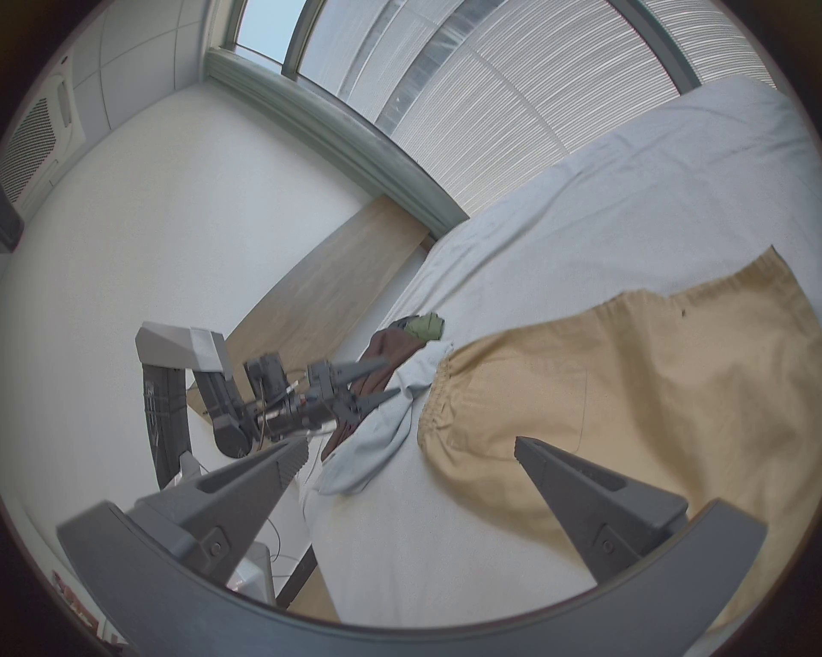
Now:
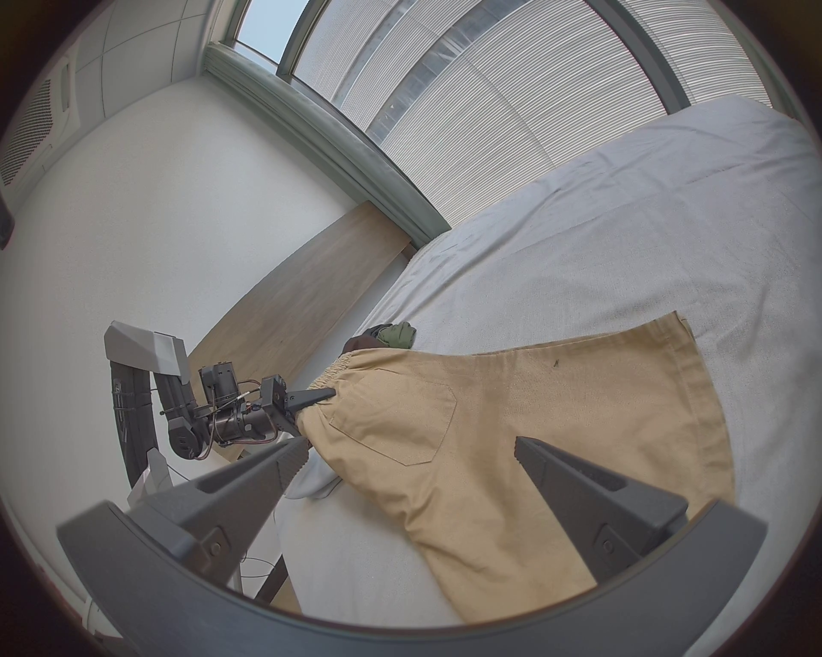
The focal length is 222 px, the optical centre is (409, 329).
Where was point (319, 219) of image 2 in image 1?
[336, 215]
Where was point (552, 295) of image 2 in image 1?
[587, 278]
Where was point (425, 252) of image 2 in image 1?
[445, 243]
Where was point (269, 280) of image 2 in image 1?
[290, 278]
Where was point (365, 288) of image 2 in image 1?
[386, 282]
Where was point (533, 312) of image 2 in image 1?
[569, 296]
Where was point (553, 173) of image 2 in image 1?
[571, 156]
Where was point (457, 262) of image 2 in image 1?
[480, 251]
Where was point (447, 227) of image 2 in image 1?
[465, 217]
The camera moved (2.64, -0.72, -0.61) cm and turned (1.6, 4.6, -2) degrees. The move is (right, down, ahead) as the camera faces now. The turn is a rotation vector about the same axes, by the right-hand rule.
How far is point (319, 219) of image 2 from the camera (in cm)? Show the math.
In image 1: (336, 215)
Lens distortion: too large to triangulate
Estimated depth ≈ 114.6 cm
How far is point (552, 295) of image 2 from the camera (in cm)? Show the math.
In image 1: (587, 278)
Lens distortion: too large to triangulate
Estimated depth ≈ 28.7 cm
